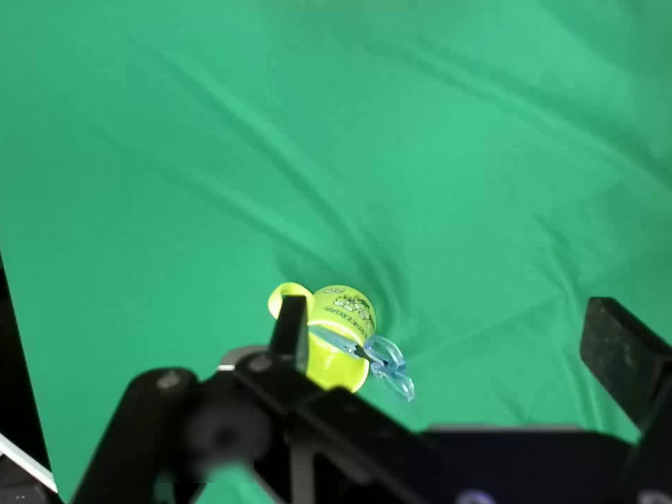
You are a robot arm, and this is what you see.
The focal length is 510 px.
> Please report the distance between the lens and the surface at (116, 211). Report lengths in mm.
I'd say 588 mm.
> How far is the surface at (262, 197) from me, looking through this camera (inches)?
The camera is 21.8 in from the surface at (262, 197).
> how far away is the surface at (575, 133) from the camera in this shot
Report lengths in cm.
About 47.7 cm.
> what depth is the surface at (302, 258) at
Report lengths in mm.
Depth: 565 mm.
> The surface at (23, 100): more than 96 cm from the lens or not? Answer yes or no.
no
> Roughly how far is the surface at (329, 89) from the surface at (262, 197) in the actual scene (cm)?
Best guess: 13.2 cm.
